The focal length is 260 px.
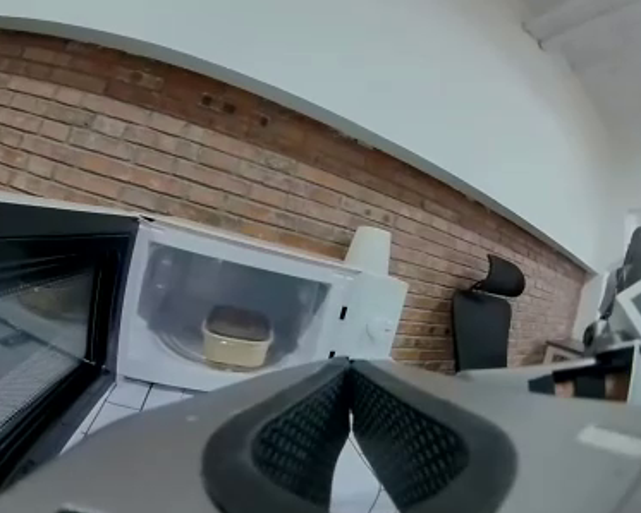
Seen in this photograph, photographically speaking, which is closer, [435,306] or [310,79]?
[310,79]

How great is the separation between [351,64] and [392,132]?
0.268m

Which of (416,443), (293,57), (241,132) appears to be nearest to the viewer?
(416,443)

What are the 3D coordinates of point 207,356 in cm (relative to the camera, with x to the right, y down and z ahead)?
(-18.3, 16.2, 39.5)

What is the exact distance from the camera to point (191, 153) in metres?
0.713

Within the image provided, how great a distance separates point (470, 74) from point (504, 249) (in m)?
0.936

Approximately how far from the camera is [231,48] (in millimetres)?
579

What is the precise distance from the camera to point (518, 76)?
3.356 feet

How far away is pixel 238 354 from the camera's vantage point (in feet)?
1.310

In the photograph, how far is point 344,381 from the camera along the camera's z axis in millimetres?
104

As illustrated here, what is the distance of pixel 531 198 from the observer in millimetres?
1111

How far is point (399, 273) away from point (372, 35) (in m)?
0.912

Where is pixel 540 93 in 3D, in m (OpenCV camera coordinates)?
(1.375, -1.005, 1.110)

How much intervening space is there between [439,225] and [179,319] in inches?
39.88

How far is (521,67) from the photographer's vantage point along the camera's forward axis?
103.5 centimetres

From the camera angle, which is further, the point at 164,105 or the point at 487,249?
the point at 487,249

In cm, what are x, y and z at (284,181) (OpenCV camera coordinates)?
(-11.9, -24.5, 81.7)

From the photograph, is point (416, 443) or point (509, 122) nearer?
point (416, 443)

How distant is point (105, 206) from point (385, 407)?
0.889m

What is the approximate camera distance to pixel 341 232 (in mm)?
903

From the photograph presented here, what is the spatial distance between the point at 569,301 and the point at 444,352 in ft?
5.455

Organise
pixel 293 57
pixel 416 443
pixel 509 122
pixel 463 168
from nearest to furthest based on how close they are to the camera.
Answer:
pixel 416 443 → pixel 293 57 → pixel 463 168 → pixel 509 122

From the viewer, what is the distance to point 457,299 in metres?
0.993
